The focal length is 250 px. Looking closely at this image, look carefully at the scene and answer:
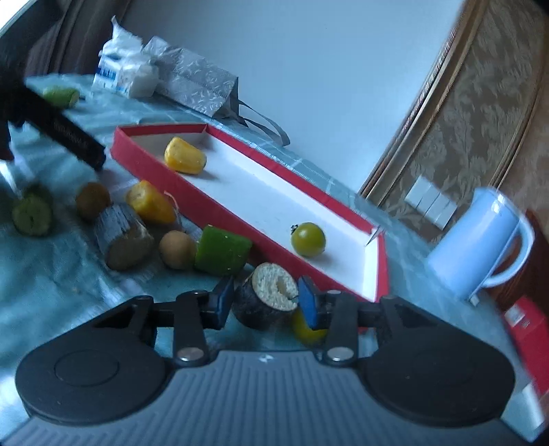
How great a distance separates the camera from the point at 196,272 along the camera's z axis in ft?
0.578

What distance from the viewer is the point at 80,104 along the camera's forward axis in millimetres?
313

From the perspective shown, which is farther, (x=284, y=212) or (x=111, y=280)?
(x=284, y=212)

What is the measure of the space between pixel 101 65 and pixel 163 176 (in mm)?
455

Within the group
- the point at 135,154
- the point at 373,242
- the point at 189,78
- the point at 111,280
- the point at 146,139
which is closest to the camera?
the point at 111,280

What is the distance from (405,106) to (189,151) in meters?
0.686

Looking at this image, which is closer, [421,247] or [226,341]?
[226,341]

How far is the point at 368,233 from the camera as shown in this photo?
0.356 meters

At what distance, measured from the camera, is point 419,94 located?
0.570m

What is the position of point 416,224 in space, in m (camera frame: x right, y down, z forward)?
(0.476, 0.021, 0.706)

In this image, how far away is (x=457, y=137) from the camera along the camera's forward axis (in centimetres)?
58.2

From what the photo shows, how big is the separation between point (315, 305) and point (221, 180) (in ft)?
0.804

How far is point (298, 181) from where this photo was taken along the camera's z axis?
1.219ft

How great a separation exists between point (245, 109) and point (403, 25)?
1.939 feet

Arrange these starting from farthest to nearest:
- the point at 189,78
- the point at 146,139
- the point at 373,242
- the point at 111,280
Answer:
the point at 189,78 → the point at 373,242 → the point at 146,139 → the point at 111,280

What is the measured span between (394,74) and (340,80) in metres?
0.176

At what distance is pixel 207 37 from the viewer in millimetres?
744

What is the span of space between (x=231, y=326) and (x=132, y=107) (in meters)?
0.439

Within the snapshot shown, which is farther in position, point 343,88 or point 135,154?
point 343,88

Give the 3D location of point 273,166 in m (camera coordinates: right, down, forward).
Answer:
(0.013, -0.077, 0.376)

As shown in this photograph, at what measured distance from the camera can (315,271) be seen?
19.0 cm

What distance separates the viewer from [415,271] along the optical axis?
400 millimetres

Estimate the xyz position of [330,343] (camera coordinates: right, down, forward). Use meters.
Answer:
(0.018, 0.034, 0.061)
